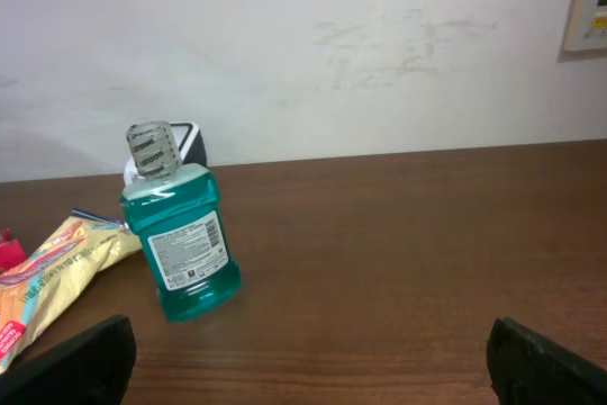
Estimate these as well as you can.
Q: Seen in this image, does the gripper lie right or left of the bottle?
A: Right.
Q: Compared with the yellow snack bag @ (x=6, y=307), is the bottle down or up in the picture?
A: Up.
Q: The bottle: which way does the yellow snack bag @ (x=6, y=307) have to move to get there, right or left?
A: Right.
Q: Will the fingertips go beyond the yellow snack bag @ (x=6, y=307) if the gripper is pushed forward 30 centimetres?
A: Yes.
